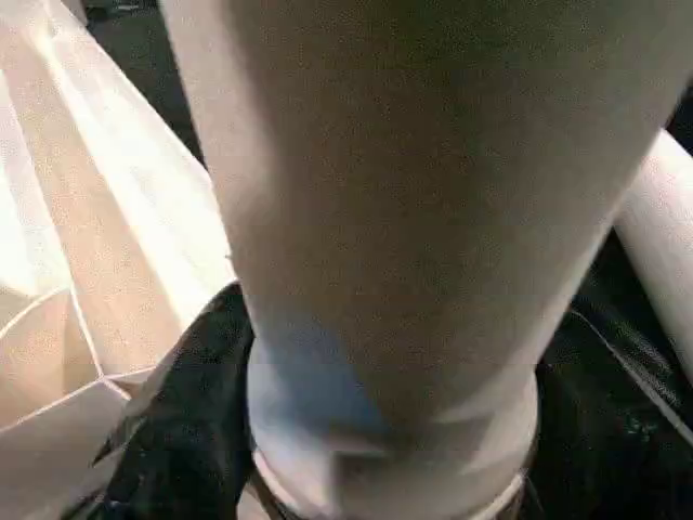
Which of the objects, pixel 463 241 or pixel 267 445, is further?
pixel 267 445

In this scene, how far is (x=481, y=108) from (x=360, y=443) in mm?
55

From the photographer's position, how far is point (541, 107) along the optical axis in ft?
0.121

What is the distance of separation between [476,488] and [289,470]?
3.3 centimetres

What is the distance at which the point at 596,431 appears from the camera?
66mm

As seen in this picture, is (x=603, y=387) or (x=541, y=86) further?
(x=603, y=387)

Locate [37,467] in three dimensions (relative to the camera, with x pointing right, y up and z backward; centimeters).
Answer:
(-10.7, -7.2, -14.8)

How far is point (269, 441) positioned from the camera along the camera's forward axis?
0.249 feet

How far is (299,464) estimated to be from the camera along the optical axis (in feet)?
0.244

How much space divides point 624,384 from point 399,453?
0.125 feet

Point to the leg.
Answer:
(379, 218)

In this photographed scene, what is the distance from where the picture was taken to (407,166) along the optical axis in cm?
4.0

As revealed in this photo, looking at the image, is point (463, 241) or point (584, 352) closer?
point (463, 241)

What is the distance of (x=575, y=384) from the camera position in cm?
7.0

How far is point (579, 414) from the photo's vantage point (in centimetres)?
6.8

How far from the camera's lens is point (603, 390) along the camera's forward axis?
68 mm

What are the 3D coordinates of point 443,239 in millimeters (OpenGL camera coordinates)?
(10, 2, -44)

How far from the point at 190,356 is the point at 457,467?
0.164 feet
